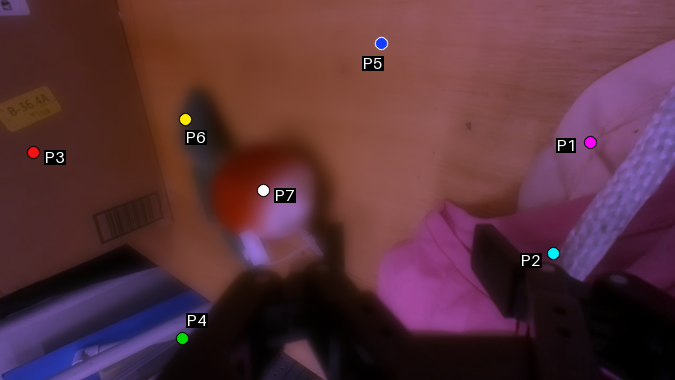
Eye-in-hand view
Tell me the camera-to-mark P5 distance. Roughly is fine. Depth: 24 centimeters.
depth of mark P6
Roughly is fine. The camera is 37 centimeters from mark P6.
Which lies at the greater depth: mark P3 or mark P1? I think mark P3.
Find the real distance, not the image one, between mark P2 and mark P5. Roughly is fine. Somewhere around 15 centimeters.
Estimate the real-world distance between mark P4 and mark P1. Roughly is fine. approx 121 centimeters
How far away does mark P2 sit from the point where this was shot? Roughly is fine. 17 centimeters or so.
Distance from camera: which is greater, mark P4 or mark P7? Mark P4 sits farther back.
